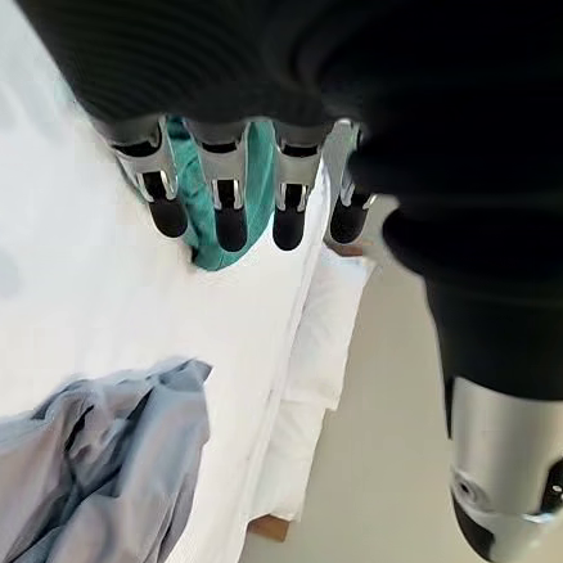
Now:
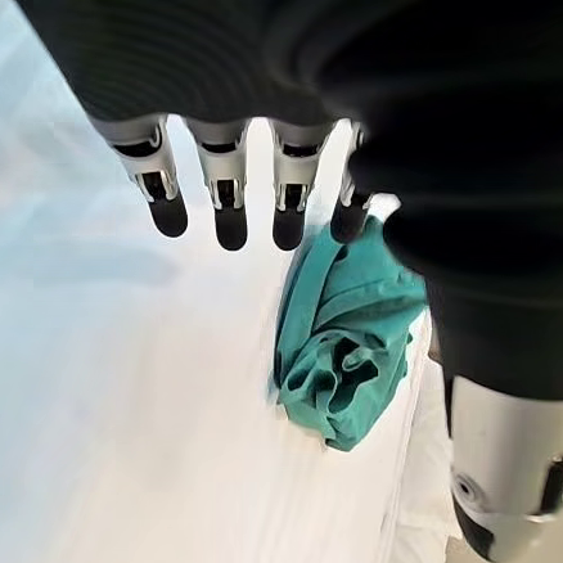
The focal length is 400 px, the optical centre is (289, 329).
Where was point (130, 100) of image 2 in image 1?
on the gripper
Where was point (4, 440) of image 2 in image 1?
out of view
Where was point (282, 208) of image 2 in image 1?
on the gripper
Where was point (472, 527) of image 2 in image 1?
on the gripper
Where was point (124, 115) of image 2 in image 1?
on the gripper
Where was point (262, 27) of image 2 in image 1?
on the gripper
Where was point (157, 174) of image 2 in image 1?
on the gripper
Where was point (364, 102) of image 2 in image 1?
on the gripper
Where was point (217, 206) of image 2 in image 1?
on the gripper
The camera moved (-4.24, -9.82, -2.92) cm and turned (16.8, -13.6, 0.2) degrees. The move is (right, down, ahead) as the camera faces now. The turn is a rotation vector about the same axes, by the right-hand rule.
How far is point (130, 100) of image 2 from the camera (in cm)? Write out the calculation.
In image 1: it moves with the camera, so can't triangulate
Depth ≈ 8.4 cm
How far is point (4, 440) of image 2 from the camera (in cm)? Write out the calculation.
In image 1: out of view, so can't triangulate
Depth ≈ 15.4 cm
